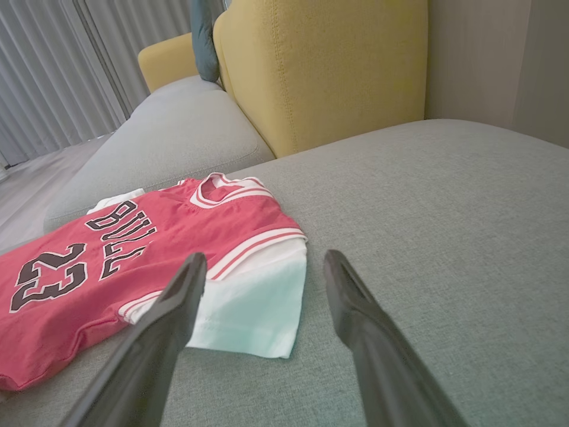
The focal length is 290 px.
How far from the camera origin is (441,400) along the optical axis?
5.7 cm

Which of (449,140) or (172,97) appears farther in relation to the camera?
(172,97)

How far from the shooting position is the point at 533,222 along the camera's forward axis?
243 millimetres

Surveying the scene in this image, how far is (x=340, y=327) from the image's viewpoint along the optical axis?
0.084 m

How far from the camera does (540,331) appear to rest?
0.170 metres

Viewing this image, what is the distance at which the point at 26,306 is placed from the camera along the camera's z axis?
9.56 inches

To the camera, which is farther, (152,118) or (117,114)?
(117,114)

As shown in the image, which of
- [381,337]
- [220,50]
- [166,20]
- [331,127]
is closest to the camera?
[381,337]

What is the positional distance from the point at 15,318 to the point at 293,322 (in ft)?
0.704

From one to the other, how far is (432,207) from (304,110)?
0.368 m

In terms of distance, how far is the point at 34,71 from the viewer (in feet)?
9.729

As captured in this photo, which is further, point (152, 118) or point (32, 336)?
point (152, 118)

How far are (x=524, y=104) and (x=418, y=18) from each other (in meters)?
0.232

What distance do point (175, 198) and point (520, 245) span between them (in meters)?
0.345

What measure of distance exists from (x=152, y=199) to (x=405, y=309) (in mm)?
299

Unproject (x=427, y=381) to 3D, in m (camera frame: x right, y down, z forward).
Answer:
(0.030, 0.035, 0.060)

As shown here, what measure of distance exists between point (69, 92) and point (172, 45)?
1.618 metres

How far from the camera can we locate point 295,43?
519 mm

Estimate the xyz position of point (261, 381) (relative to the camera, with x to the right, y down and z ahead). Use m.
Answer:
(-0.014, 0.104, 0.172)

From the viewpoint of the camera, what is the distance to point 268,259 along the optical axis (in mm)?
227

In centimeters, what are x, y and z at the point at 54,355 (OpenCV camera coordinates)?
(-16.7, 10.3, 18.9)

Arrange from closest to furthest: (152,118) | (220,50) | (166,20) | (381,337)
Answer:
1. (381,337)
2. (152,118)
3. (220,50)
4. (166,20)

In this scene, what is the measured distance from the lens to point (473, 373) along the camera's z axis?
0.519 feet
